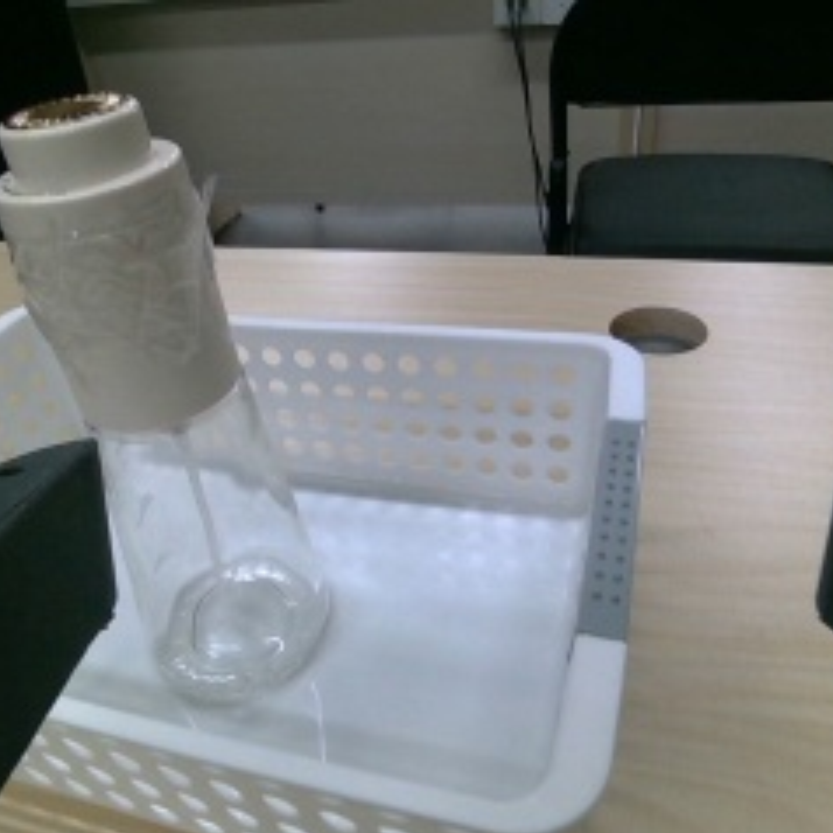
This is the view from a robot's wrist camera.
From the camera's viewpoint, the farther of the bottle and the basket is the basket.
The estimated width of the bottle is 3.9 centimetres.
